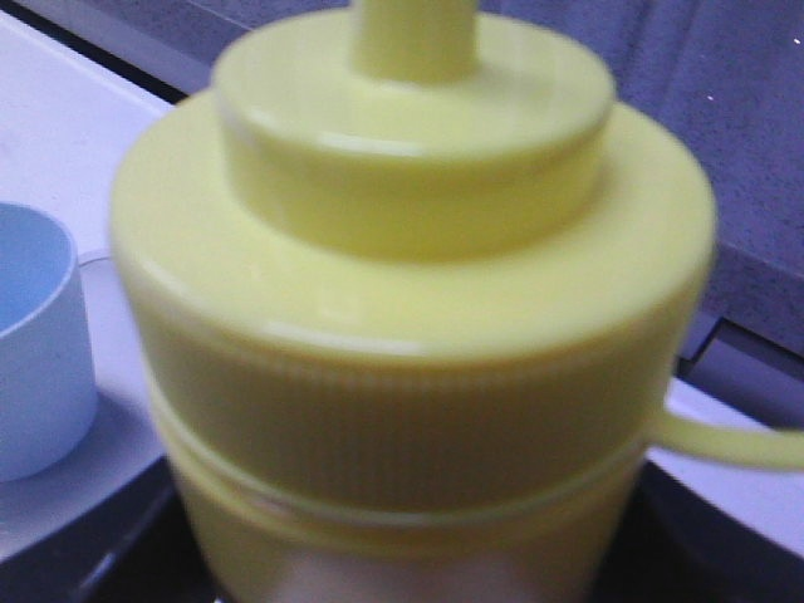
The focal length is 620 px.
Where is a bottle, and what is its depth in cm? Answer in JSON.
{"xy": [415, 258], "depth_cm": 5.4}
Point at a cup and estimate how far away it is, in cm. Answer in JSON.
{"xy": [48, 395], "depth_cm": 20.7}
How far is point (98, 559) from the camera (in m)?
0.061
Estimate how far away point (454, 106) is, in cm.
5.5
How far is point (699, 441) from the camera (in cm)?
11.0
